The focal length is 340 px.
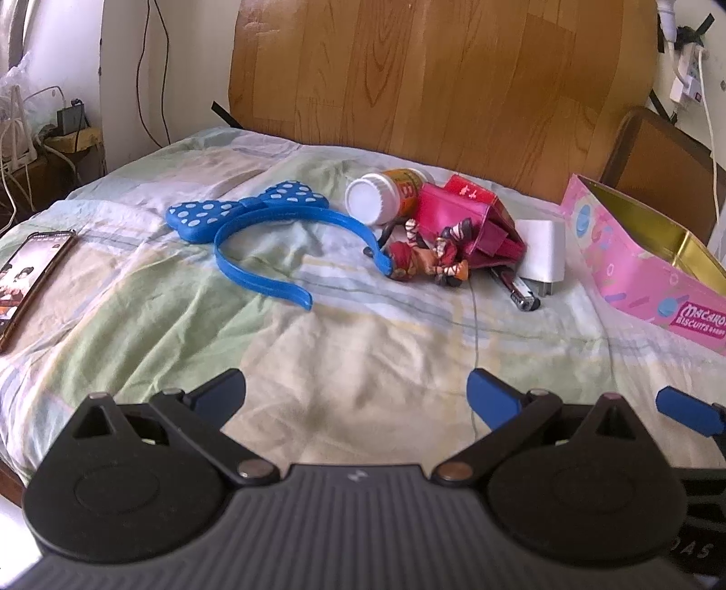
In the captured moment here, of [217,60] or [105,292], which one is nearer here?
[105,292]

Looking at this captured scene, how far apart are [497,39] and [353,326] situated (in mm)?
509

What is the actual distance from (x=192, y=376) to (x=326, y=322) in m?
0.09

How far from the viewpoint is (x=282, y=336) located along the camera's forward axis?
200mm

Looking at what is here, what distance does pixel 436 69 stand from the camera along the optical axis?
0.45m

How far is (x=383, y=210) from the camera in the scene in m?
0.30

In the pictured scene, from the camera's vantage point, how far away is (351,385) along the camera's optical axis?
181mm

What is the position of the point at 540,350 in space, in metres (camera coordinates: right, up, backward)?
(0.129, -0.040, -0.209)

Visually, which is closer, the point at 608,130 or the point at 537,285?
the point at 537,285

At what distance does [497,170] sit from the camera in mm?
533

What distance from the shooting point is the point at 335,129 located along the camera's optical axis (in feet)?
1.80

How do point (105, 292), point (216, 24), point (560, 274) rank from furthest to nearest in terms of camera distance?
1. point (216, 24)
2. point (560, 274)
3. point (105, 292)

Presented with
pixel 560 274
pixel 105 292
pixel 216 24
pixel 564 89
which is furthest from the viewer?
pixel 216 24

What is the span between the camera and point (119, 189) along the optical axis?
0.35m

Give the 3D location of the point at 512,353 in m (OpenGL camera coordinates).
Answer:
(0.105, -0.040, -0.207)

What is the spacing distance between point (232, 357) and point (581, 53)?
0.64 meters

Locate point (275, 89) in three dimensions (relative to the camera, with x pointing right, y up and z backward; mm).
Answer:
(-146, 369, -521)

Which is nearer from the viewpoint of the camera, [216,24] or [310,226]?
[310,226]

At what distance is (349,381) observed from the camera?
0.18 m

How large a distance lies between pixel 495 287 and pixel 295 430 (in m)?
0.20

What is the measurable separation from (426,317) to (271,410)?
0.12 metres

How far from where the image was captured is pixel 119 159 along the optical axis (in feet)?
1.78

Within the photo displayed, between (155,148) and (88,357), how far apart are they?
0.64 meters
